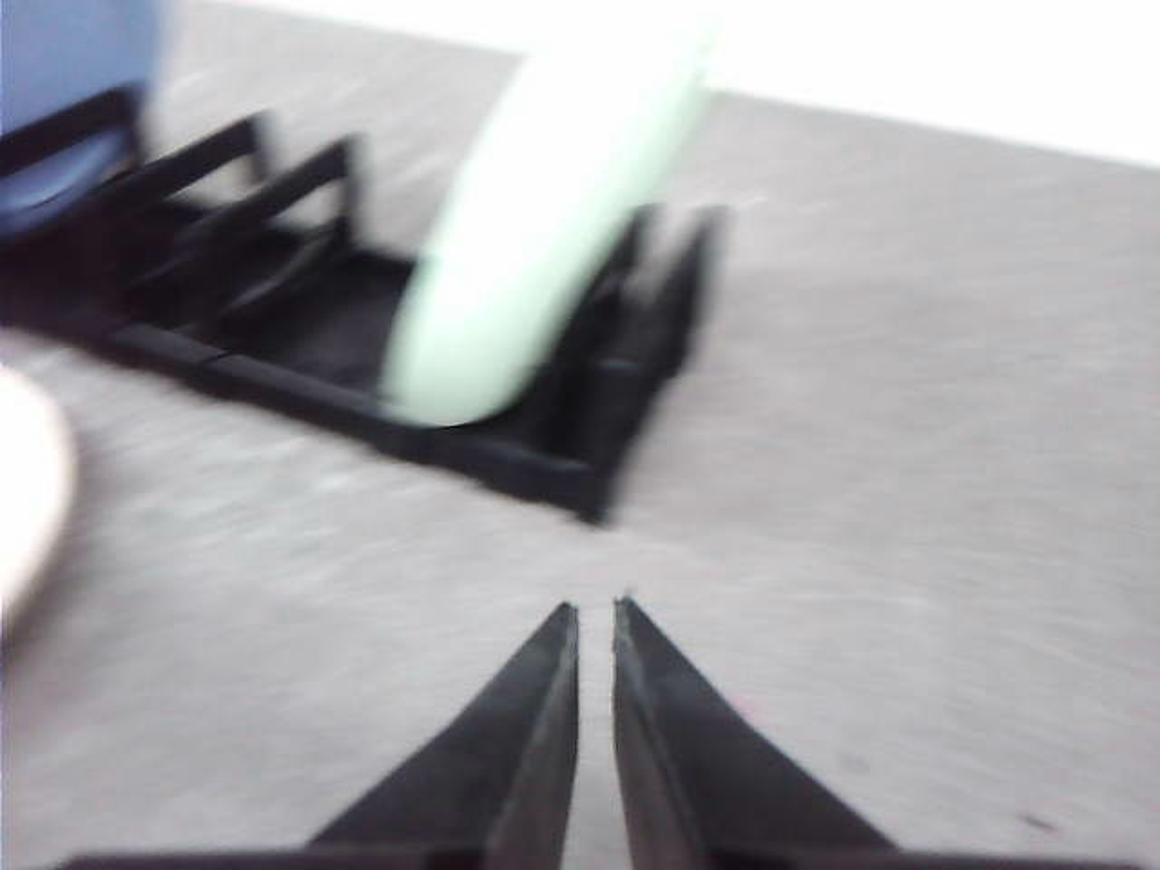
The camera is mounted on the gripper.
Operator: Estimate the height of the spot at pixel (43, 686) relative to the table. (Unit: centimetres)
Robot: 0.0
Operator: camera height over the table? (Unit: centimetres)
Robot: 23.3
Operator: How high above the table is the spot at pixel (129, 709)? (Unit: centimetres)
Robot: 0.0
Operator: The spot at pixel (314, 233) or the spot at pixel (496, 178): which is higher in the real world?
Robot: spot at pixel (496, 178)
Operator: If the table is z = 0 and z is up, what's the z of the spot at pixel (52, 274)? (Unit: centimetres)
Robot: 1.6
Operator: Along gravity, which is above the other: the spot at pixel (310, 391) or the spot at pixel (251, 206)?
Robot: spot at pixel (251, 206)
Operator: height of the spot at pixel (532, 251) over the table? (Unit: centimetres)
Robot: 12.2
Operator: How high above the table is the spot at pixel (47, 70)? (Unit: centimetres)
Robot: 9.6
